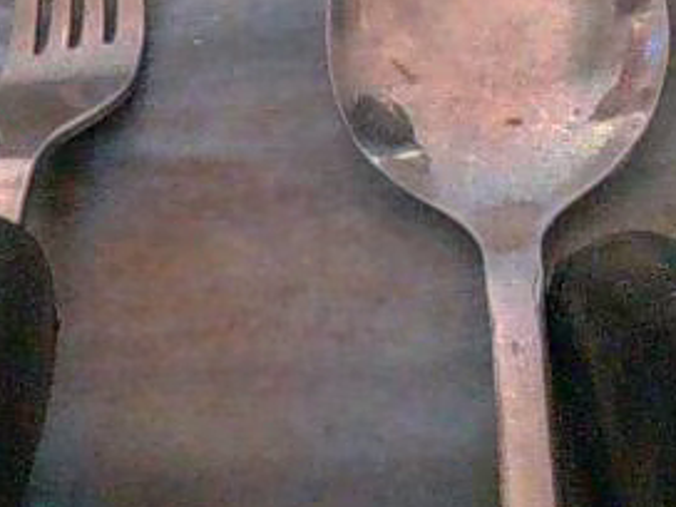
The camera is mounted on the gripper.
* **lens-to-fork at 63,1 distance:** 15 cm
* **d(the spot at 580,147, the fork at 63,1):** 8 cm
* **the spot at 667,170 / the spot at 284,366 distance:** 5 cm
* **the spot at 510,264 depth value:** 11 cm
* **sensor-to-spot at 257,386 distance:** 11 cm
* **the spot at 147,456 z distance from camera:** 11 cm
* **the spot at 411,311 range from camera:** 11 cm
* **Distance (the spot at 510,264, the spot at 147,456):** 4 cm
